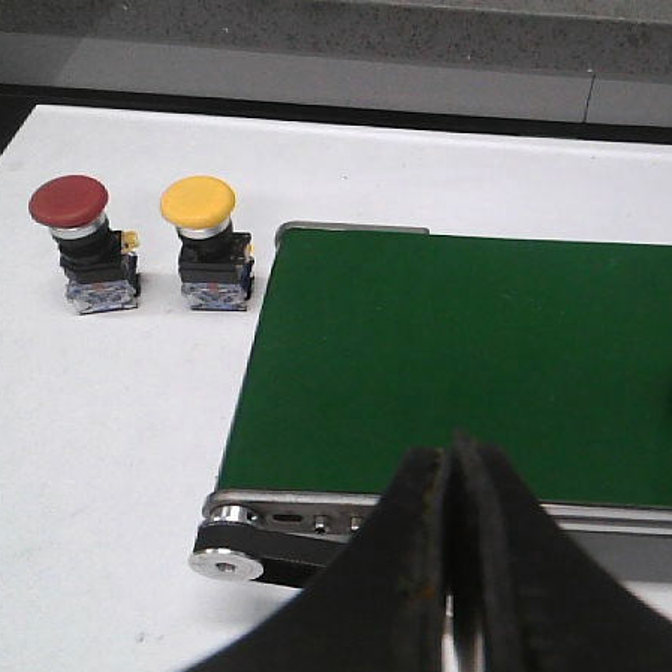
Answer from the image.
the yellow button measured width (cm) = 3.7
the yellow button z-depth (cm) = 38.2
